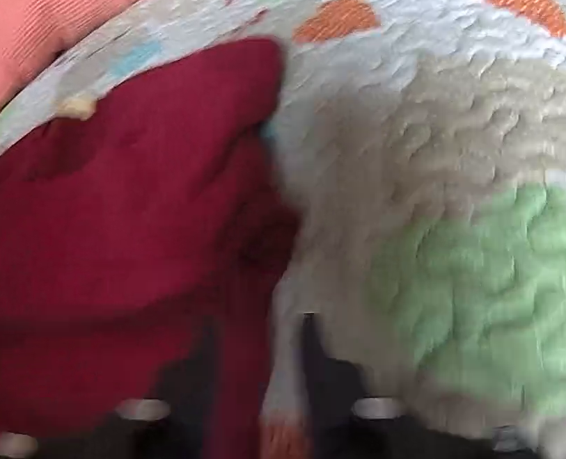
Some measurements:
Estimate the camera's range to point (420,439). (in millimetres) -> That's 70 mm.
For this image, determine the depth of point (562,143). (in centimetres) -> That's 16.4 cm.
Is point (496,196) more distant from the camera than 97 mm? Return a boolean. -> true
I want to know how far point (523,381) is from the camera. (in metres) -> It's roughly 0.125 m from the lens.
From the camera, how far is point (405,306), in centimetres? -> I'd estimate 15.8 cm.
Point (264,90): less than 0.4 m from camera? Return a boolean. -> true
